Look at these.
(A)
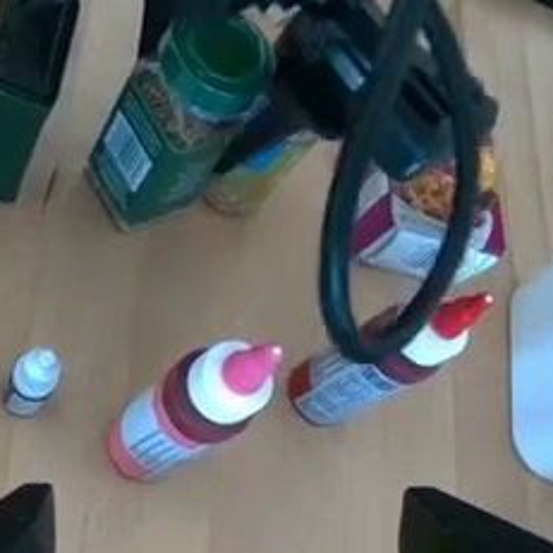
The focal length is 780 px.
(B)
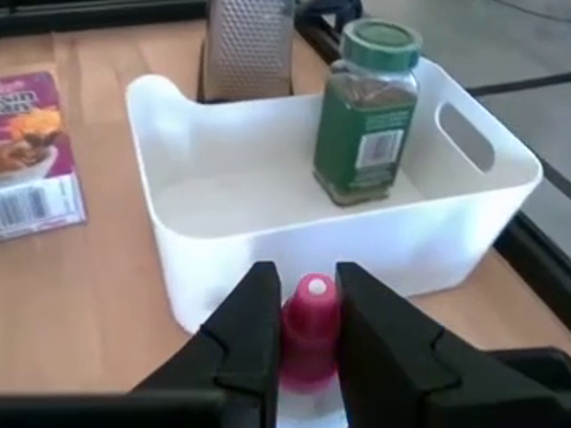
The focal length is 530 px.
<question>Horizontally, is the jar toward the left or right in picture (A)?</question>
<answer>left</answer>
